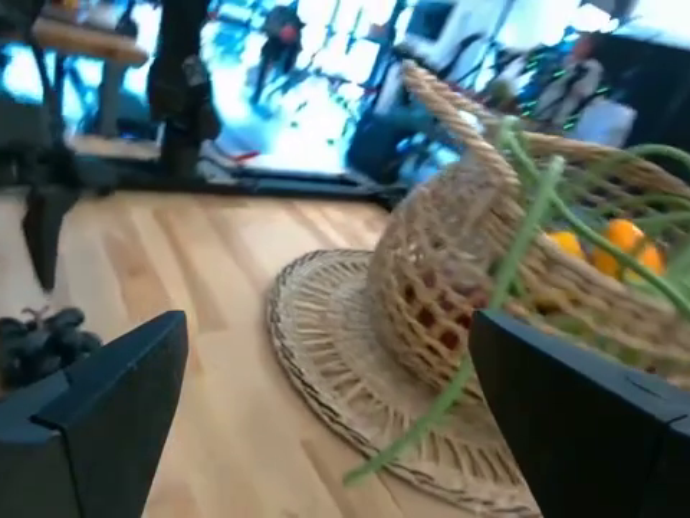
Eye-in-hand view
If I push the basket at column 515, row 288 from its left side, will it move toward the centre or away from the centre of the photo?
Answer: away from the centre
Were the photo reflected across its horizontal midline, where would the basket at column 515, row 288 end up, left or right?
Answer: right
